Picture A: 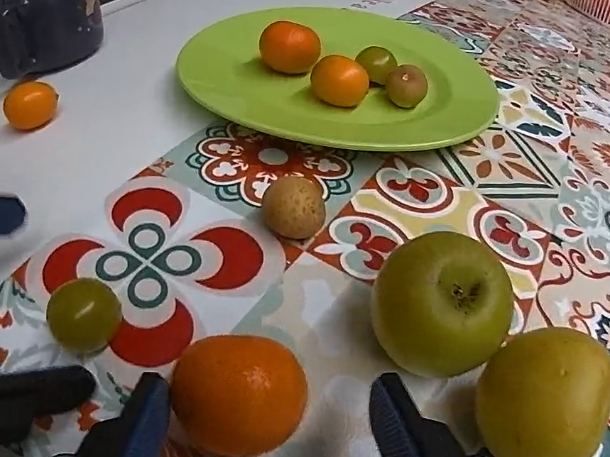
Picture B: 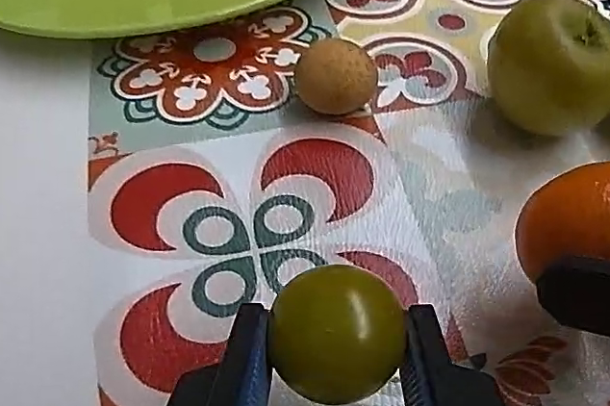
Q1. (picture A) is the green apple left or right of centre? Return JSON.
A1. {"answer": "right"}

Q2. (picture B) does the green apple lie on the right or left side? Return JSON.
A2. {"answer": "right"}

